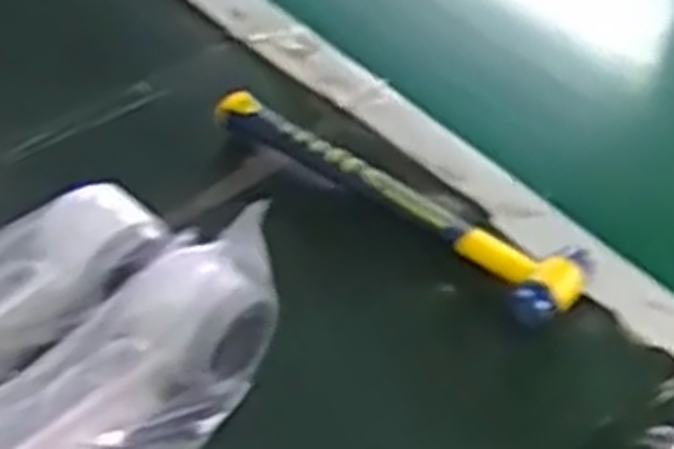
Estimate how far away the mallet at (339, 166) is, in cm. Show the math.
Edges: (214, 112), (586, 291)
Physical size: about 24.0 cm
Apparent size = sqrt((586 - 214)^2 + (291 - 112)^2) = 413 px
Focal length: about 1200 px
Distance from the camera = focal length * physical size / apparent size = 1200 * 24.0 / 413 = 69.7 cm
